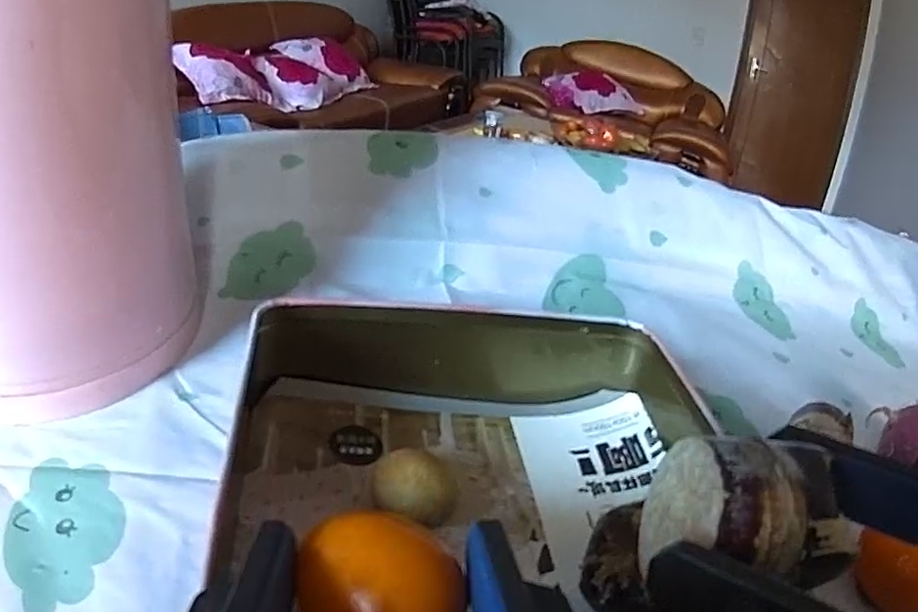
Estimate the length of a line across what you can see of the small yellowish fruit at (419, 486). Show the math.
Real span ≈ 2.8 cm
Opposite edges: (372, 466), (456, 502)
Span in the image = √((456 − 372)² + (502 − 466)²) = 91 px
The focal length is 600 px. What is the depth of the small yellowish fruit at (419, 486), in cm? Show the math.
Depth = focal length × real span ÷ span in the image = 600 × 2.8 ÷ 91 = 18.5 cm
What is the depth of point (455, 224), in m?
0.336
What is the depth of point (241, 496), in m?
0.190
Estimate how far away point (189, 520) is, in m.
0.186
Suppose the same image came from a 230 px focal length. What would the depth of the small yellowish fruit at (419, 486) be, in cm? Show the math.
Depth = focal length × real span ÷ span in the image = 230 × 2.8 ÷ 91 = 7.1 cm
